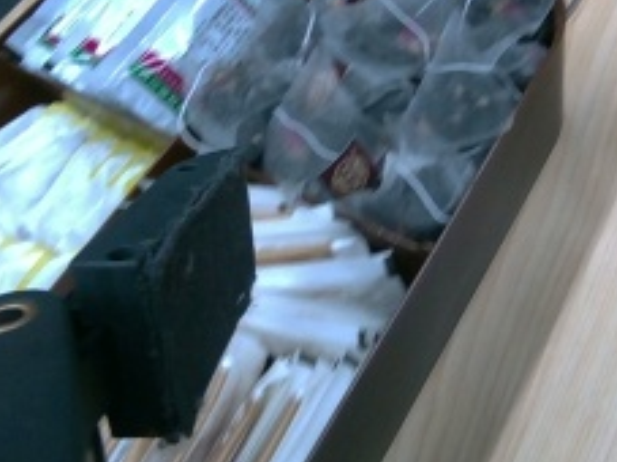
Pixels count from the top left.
Q: Please tell me the depth of the spot at (569, 96) as seen from the camera. Reply in plain English.
A: The depth at the spot at (569, 96) is 25.4 centimeters.
Q: Now find how far the spot at (216, 23) is from the spot at (569, 96). Reply in plain English.
A: The straight-line distance between the spot at (569, 96) and the spot at (216, 23) is 16.3 centimeters.
Q: From this vantage point, how far off is the spot at (161, 354)? Reply in plain English.
A: From where the picture was taken, the spot at (161, 354) is about 7.8 centimeters away.
Q: Please tell me the depth of the spot at (213, 213) as seen from the camera. Reply in plain English.
A: The camera sees the spot at (213, 213) at a depth of 9.2 centimeters.
Q: How do the spot at (471, 93) and the spot at (216, 23) compare, which is closer to the camera? Reply in plain English.
A: Between the spot at (471, 93) and the spot at (216, 23), the one closer to the camera is the spot at (471, 93).
Q: Between the spot at (376, 417) and the spot at (191, 289), what's closest to the camera? Reply in plain English.
A: When the spot at (376, 417) and the spot at (191, 289) are compared by distance to the camera, the closer is the spot at (191, 289).
